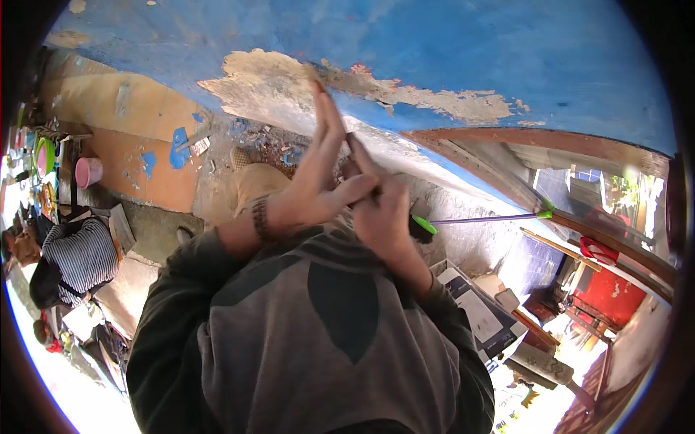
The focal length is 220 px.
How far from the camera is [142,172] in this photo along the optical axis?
3.108 ft

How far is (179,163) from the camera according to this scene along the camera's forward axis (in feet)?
3.327

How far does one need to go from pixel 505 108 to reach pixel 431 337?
0.783ft

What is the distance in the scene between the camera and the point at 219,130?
3.322ft

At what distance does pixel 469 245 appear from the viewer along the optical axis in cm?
162.9

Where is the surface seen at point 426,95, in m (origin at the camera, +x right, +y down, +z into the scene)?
(0.087, -0.120, 0.200)

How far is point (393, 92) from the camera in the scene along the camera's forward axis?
8.88 inches

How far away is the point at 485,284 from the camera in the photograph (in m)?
1.814

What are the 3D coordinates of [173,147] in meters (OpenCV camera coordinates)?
(-0.974, -0.359, 0.980)

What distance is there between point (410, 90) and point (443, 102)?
1.46 inches

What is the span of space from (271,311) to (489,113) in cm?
26.8

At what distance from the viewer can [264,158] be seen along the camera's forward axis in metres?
1.105

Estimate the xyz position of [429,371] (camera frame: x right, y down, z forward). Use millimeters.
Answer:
(80, 149, 154)

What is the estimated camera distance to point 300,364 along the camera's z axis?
0.426ft

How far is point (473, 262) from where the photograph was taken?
172.2cm

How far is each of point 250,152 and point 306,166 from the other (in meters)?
0.980
